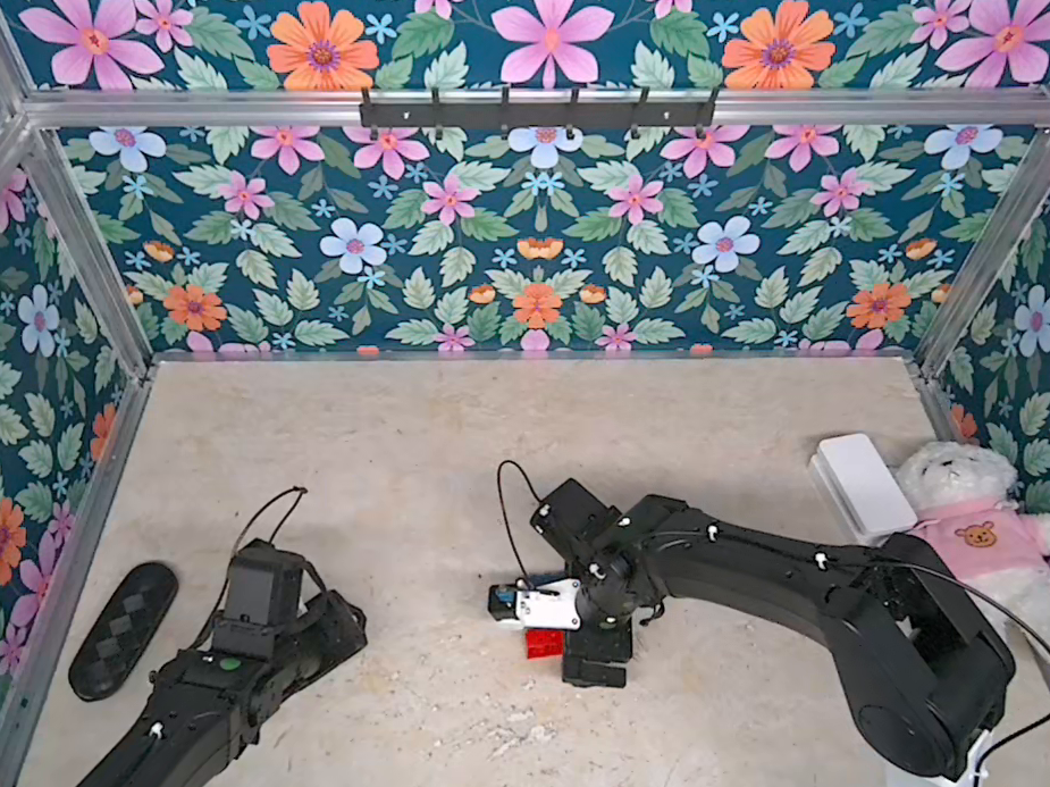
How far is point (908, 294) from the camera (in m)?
1.184
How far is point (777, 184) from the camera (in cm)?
105.1
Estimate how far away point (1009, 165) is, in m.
1.027
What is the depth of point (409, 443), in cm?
112.9
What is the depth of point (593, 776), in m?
0.852
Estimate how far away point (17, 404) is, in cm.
99.2
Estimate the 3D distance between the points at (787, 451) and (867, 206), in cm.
33.2
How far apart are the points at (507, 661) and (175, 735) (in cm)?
44.1
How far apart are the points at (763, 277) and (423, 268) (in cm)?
47.4
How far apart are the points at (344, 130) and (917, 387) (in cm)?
87.3
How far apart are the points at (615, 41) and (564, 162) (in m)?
0.161
